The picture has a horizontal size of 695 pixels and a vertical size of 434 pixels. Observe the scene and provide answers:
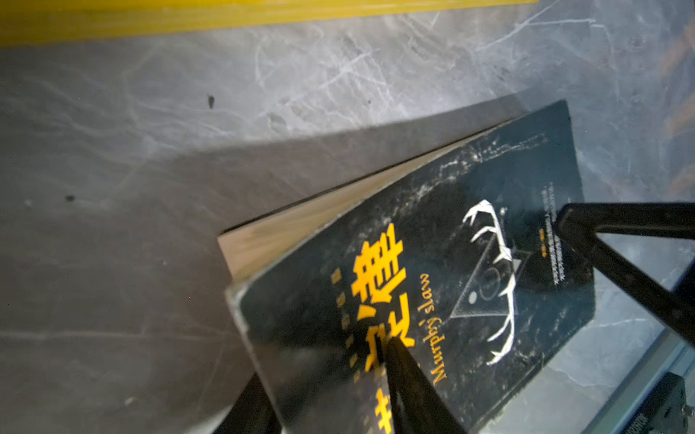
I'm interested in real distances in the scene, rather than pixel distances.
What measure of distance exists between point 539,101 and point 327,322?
0.200 m

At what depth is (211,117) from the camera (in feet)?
0.309

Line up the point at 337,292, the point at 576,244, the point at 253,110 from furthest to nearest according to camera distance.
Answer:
the point at 576,244
the point at 253,110
the point at 337,292

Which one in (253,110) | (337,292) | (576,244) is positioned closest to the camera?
(337,292)

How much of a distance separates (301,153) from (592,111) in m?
0.240

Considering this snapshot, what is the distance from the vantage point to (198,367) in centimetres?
9.4

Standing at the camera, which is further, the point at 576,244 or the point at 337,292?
the point at 576,244

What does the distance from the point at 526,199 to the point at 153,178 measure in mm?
178

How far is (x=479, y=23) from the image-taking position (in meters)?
0.146

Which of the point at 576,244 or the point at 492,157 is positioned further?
the point at 576,244

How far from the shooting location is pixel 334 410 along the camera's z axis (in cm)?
7.9

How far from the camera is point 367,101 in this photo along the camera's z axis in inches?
4.69

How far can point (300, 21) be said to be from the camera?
0.347ft

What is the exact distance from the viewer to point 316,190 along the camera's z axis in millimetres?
111

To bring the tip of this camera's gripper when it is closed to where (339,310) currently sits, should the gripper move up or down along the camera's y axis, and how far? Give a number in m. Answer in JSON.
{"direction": "up", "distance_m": 0.021}

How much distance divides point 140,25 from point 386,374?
5.68 inches

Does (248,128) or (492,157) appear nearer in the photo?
(248,128)

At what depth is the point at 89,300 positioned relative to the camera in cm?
8.2

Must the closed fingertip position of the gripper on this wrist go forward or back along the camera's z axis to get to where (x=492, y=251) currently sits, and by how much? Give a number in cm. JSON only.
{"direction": "forward", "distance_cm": 3.1}

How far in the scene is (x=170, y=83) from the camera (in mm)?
89

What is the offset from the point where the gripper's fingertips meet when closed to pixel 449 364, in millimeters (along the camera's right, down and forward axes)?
(53, 16, 21)

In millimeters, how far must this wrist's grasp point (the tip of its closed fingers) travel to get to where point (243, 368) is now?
40

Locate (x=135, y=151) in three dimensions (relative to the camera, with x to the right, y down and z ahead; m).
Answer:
(-0.072, -0.020, 0.086)

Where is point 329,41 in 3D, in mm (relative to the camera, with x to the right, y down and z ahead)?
(-4, -73, 111)

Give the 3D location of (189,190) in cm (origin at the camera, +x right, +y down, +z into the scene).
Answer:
(-5.6, -0.8, 9.2)
